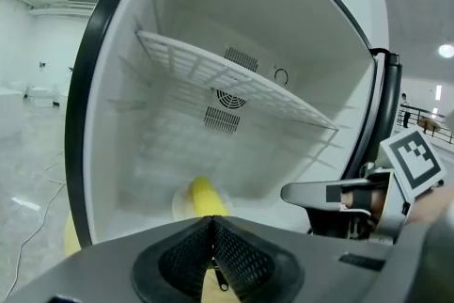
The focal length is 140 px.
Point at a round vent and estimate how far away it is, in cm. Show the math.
Location: (230, 99)
Opposite edges: (217, 96), (242, 106)
Size in pixels = sqrt((242 - 217)**2 + (106 - 96)**2) = 27 px
True size ~ 6.5 cm
Depth = focal length * true size / size in pixels = 140 * 6.5 / 27 = 33.7 cm
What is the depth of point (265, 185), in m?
0.394
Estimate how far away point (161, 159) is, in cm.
33.5
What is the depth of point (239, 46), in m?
0.295
